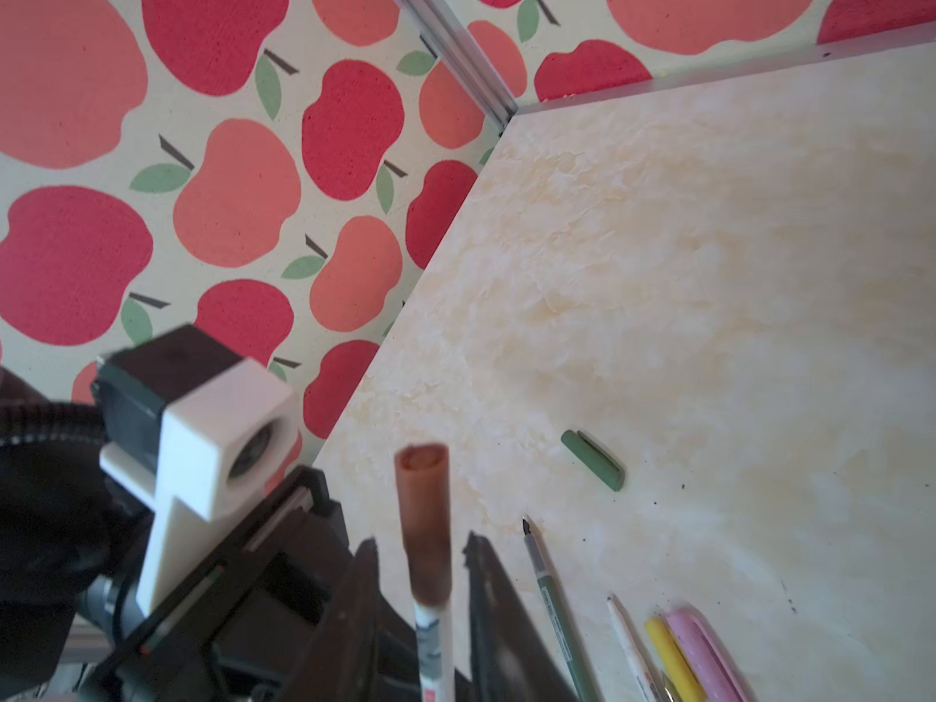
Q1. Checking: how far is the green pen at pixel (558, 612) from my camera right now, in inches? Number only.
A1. 11.3

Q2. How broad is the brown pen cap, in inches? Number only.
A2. 0.4

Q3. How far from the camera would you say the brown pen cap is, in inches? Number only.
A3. 3.3

